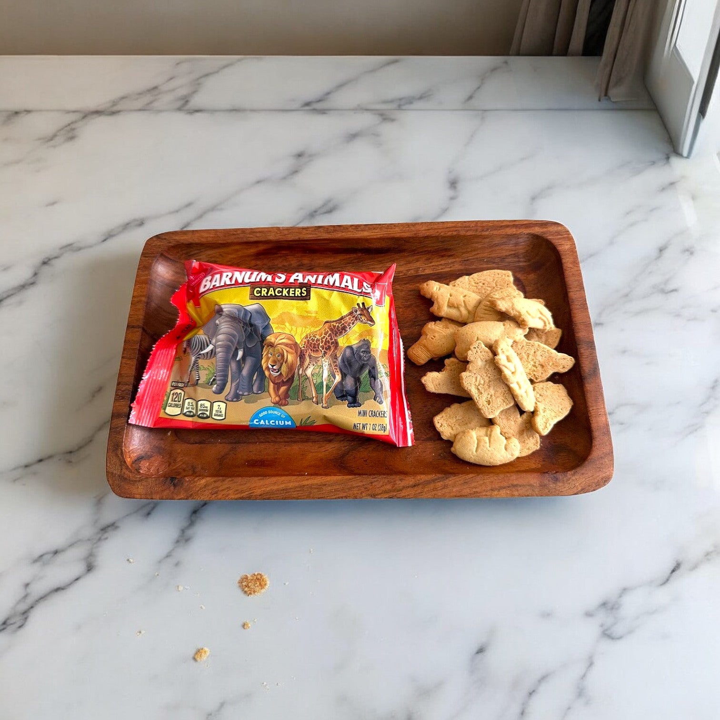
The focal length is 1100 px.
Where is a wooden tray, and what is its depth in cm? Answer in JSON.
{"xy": [362, 455], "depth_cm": 60.7}
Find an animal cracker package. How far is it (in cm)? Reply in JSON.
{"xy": [278, 355], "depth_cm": 61.8}
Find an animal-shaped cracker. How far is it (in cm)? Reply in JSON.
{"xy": [485, 382], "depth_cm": 60.5}
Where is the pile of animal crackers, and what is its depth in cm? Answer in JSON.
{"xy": [492, 366], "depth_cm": 60.8}
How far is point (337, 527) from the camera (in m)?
0.60
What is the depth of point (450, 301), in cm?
64.4
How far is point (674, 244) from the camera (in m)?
0.71
